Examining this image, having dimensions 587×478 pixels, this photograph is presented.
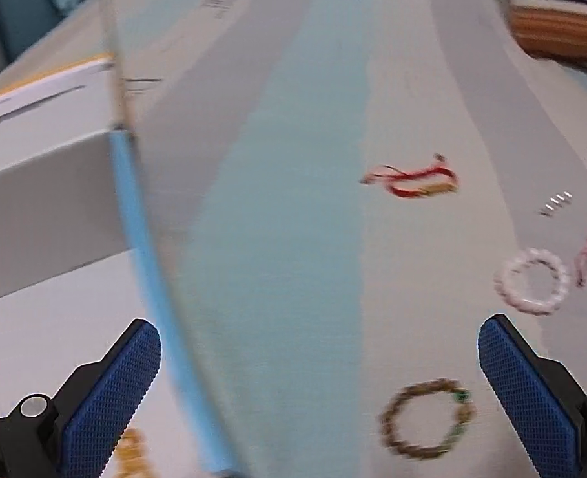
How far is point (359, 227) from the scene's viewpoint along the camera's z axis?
343 mm

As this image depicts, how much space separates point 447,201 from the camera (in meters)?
0.363

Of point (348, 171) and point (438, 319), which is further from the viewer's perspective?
point (348, 171)

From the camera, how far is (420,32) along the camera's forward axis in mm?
706

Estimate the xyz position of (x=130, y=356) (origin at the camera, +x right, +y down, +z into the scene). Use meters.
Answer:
(-0.043, 0.031, 0.094)

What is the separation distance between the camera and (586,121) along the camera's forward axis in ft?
1.631

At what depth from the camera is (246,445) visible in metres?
0.230

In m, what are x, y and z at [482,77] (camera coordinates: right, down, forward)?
(0.319, -0.272, 0.582)

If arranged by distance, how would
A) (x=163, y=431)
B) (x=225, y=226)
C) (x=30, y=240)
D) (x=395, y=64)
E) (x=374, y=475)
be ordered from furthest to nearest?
(x=395, y=64) → (x=225, y=226) → (x=30, y=240) → (x=163, y=431) → (x=374, y=475)

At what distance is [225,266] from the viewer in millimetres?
319

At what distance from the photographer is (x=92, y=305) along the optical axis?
293 millimetres

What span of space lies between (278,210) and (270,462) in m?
0.216

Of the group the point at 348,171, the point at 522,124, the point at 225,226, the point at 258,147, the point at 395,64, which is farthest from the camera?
the point at 395,64

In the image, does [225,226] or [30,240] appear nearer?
[30,240]

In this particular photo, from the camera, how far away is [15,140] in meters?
0.398

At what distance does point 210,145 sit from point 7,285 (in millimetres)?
267

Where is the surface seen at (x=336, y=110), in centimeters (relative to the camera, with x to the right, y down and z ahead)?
(5.4, -16.5, 49.2)

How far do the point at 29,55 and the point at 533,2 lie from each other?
3.726ft

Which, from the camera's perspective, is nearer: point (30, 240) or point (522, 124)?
point (30, 240)

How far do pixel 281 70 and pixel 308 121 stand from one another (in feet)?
0.556

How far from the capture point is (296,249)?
1.081 ft

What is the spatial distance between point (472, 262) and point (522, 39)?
0.678 m

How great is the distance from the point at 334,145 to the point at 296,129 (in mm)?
56
